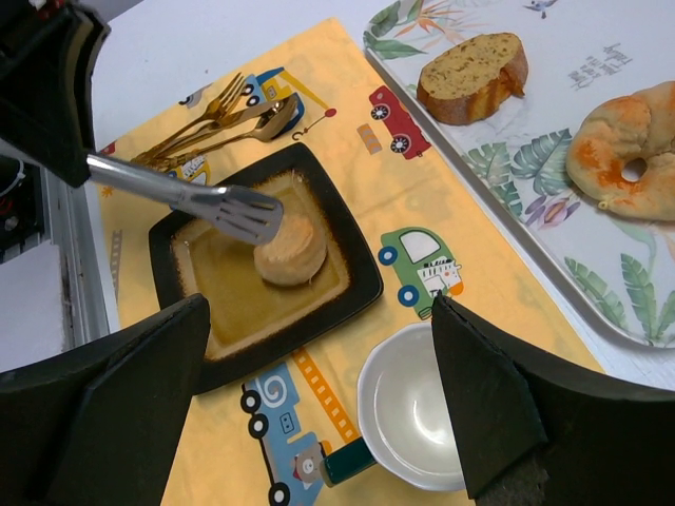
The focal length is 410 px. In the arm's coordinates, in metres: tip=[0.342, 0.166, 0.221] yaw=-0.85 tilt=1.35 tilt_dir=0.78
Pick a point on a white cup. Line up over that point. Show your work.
White cup: at (411, 405)
Spot straight below the gripper: (366, 360)
Gap right in the image ≈ 0.020 m
Gap up in the image ≈ -0.021 m
Image right, in the arm's axes = (cos(yaw), sin(yaw)) = (cos(-0.85), sin(-0.85)) = (0.660, -0.751)
Image up, in the arm's axes = (-sin(yaw), cos(yaw)) = (0.751, 0.660)
Move = gap right * image right + gap up * image up = 0.020 * (0.660, -0.751) + (-0.021) * (0.751, 0.660) = (-0.003, -0.029) m
Target = tip + move = (0.342, 0.166) + (-0.003, -0.029) = (0.339, 0.137) m
Length of the move = sqrt((-0.003)^2 + (-0.029)^2) = 0.029 m
Lined up already (within 0.02 m)? 0.029 >= 0.02, so no
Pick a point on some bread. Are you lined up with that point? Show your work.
Bread: at (290, 252)
Spot straight below the gripper: (366, 360)
Gap right in the image ≈ -0.076 m
Gap up in the image ≈ 0.109 m
Image right, in the arm's axes = (cos(yaw), sin(yaw)) = (cos(-0.85), sin(-0.85)) = (0.660, -0.751)
Image up, in the arm's axes = (-sin(yaw), cos(yaw)) = (0.751, 0.660)
Move = gap right * image right + gap up * image up = -0.076 * (0.660, -0.751) + 0.109 * (0.751, 0.660) = (0.032, 0.129) m
Target = tip + move = (0.342, 0.166) + (0.032, 0.129) = (0.374, 0.295) m
Length of the move = sqrt(0.032^2 + 0.129^2) = 0.133 m
Lined up (within 0.02 m)? 0.133 >= 0.02, so no
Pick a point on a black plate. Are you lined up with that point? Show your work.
Black plate: at (348, 226)
Spot straight below the gripper: (366, 360)
Gap right in the image ≈ -0.029 m
Gap up in the image ≈ 0.138 m
Image right, in the arm's axes = (cos(yaw), sin(yaw)) = (cos(-0.85), sin(-0.85)) = (0.660, -0.751)
Image up, in the arm's axes = (-sin(yaw), cos(yaw)) = (0.751, 0.660)
Move = gap right * image right + gap up * image up = -0.029 * (0.660, -0.751) + 0.138 * (0.751, 0.660) = (0.084, 0.113) m
Target = tip + move = (0.342, 0.166) + (0.084, 0.113) = (0.426, 0.279) m
Length of the move = sqrt(0.084^2 + 0.113^2) = 0.141 m
Lined up (within 0.02 m)? 0.141 >= 0.02, so no
